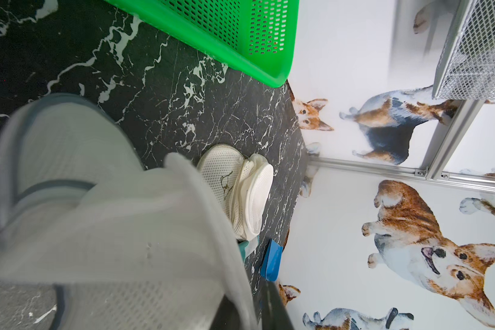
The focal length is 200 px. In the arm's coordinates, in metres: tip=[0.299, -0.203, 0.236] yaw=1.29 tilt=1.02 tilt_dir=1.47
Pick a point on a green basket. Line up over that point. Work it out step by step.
Green basket: at (244, 32)
Spot straight below the gripper: (67, 192)
Gap right in the image ~ 0.315 m
Gap up in the image ~ 0.206 m
Image right, in the arm's axes = (cos(yaw), sin(yaw)) = (cos(1.29), sin(1.29)) = (0.277, 0.961)
Image up, in the arm's axes = (-sin(yaw), cos(yaw)) = (-0.961, 0.277)
Move = gap right * image right + gap up * image up = 0.315 * (0.277, 0.961) + 0.206 * (-0.961, 0.277) = (-0.111, 0.360) m
Goal = tip + move = (0.299, -0.203) + (-0.111, 0.360) = (0.188, 0.157) m
Length of the move = sqrt((-0.111)**2 + 0.360**2) = 0.377 m
Lined up to begin with (within 0.02 m)? 0.377 >= 0.02, so no
